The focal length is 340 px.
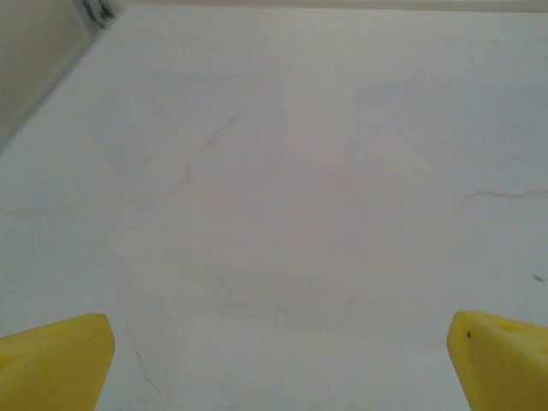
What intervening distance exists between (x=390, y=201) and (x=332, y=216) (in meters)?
0.047

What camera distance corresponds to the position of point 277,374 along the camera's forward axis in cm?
19.0

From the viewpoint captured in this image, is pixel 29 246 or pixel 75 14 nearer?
pixel 29 246

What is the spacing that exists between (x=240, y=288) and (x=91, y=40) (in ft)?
1.474

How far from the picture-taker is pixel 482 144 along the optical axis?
283 mm

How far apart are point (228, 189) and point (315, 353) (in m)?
0.137

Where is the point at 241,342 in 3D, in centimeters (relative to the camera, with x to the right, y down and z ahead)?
(-2.0, 8.2, 20.2)

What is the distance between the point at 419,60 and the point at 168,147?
279 millimetres

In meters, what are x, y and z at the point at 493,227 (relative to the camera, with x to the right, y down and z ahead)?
(0.156, 0.016, 0.237)

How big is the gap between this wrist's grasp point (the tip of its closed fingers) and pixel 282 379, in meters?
0.114

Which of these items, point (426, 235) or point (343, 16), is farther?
point (343, 16)

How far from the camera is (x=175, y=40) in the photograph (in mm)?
411

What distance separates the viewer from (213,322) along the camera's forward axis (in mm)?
209

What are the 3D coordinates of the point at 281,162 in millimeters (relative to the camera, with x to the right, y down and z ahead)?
(6, -36, 283)

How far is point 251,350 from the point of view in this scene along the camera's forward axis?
0.198 metres

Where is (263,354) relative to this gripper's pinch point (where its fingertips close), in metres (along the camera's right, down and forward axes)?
(-0.008, 0.053, 0.103)

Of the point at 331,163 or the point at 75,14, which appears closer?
the point at 331,163

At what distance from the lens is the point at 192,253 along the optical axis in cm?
23.7

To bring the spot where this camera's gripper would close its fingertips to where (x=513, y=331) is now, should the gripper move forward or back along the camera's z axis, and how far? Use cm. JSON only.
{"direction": "back", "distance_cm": 1.8}

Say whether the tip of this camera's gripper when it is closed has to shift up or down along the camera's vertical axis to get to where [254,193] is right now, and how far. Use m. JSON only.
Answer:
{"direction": "up", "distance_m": 0.044}

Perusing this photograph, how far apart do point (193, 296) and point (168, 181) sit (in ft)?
0.345

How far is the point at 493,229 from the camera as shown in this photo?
23.5 cm

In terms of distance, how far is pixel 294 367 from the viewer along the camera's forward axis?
191 millimetres

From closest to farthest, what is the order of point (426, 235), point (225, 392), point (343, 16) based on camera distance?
point (225, 392), point (426, 235), point (343, 16)

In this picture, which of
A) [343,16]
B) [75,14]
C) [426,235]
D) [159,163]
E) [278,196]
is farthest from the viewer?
[75,14]

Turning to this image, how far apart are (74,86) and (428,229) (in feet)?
1.254

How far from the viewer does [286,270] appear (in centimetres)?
22.7
